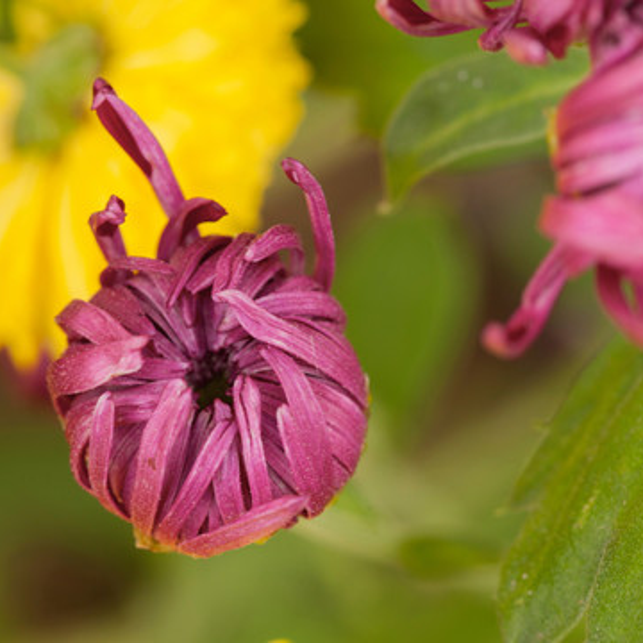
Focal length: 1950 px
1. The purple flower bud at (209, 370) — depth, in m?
The depth is 0.119 metres.
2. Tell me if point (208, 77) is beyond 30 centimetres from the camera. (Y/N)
N
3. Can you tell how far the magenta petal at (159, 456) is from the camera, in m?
I'd estimate 0.113 metres.
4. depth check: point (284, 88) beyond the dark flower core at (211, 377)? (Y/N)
Y
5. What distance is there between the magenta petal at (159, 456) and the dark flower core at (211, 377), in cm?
That's roughly 0.8 centimetres.
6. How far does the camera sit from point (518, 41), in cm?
10.8 centimetres.
